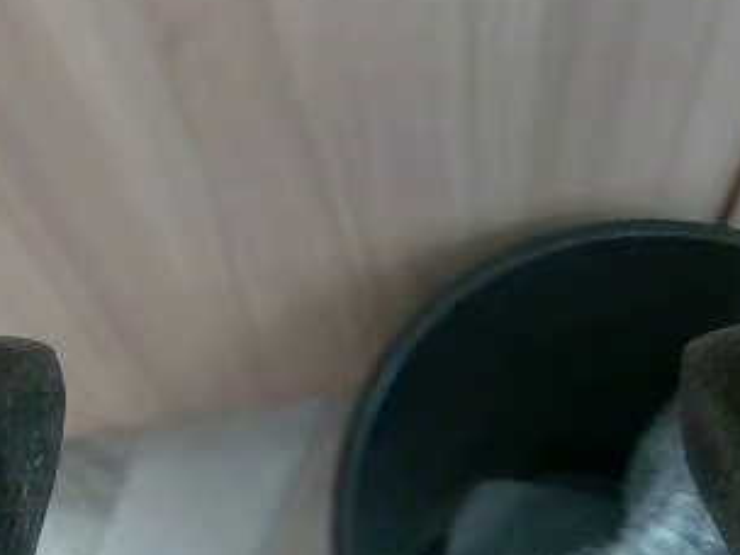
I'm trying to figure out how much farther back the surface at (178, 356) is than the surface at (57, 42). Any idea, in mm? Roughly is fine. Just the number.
254
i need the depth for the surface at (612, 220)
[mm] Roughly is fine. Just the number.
538
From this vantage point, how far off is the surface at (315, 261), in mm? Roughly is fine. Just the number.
531
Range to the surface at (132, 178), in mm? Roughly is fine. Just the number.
443
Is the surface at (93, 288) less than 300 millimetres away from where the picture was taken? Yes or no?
no
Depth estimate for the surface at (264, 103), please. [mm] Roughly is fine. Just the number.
413
